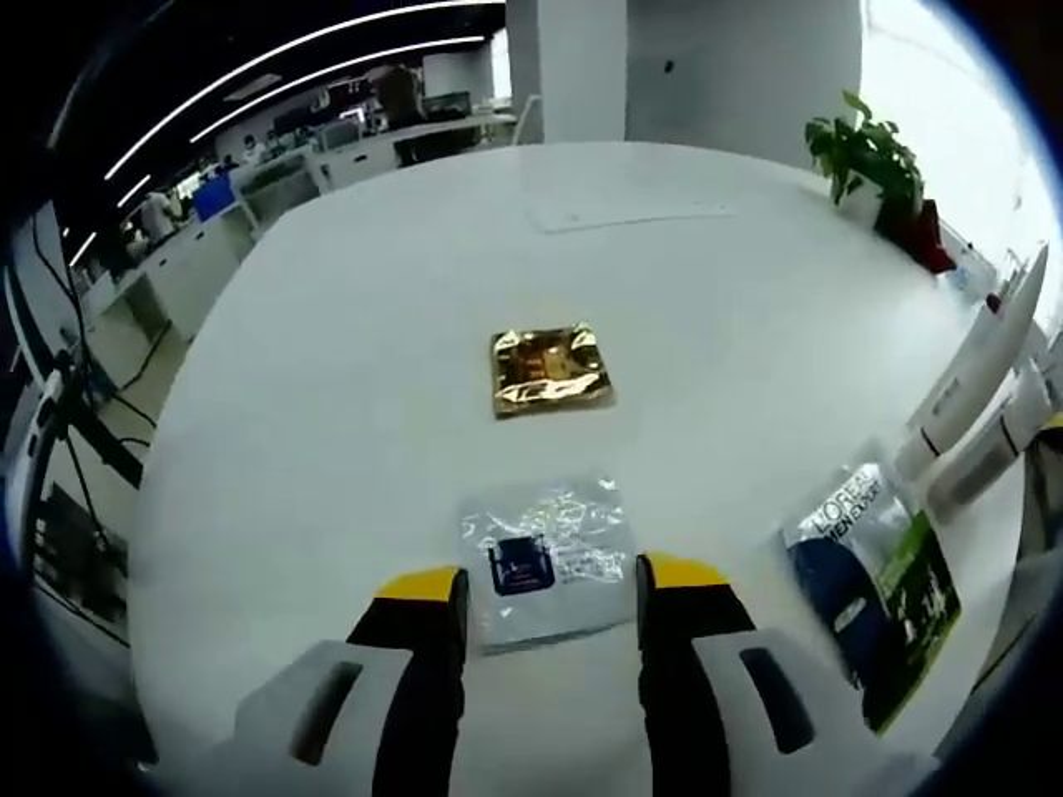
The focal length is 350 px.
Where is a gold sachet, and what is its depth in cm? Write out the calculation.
Location: (548, 369)
Edge pixels: (494, 375), (602, 359)
Size in the image = sqrt((602 - 494)^2 + (375 - 359)^2) = 109 px
Real size ≈ 6.4 cm
Depth = focal length * real size / size in the image = 350 * 6.4 / 109 = 20.6 cm
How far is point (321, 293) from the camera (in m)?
0.290
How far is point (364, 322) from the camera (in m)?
0.247
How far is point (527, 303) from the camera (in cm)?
24.9
